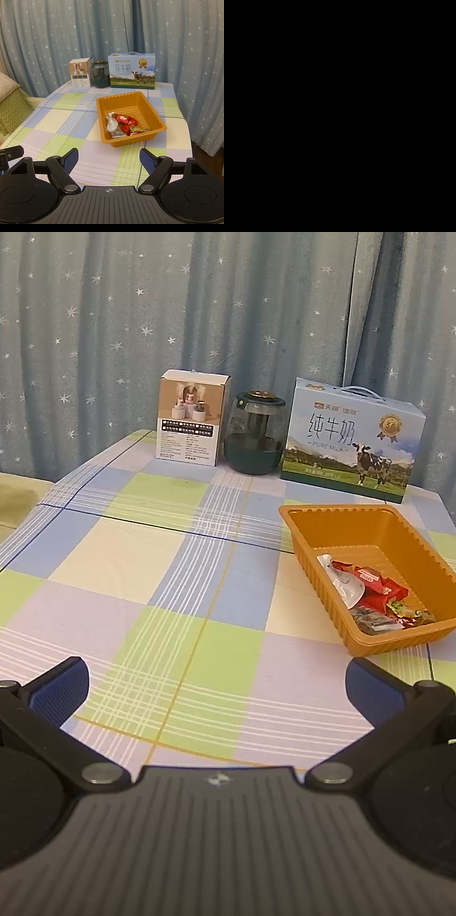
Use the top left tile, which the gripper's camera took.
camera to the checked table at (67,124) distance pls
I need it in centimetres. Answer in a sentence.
The checked table at (67,124) has a depth from the camera of 56.3 cm.
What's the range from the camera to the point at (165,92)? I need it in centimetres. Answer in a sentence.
The point at (165,92) appears at a camera distance of 73.0 cm.
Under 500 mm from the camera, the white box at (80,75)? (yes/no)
No
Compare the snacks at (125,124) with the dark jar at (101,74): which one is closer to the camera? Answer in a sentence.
Of the snacks at (125,124) and the dark jar at (101,74), the lower depth value goes to the snacks.
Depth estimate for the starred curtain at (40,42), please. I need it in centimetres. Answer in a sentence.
The distance from the camera to the starred curtain at (40,42) is 95.0 cm.
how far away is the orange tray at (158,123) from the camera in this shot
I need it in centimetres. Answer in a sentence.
The distance from the camera to the orange tray at (158,123) is 43.6 cm.
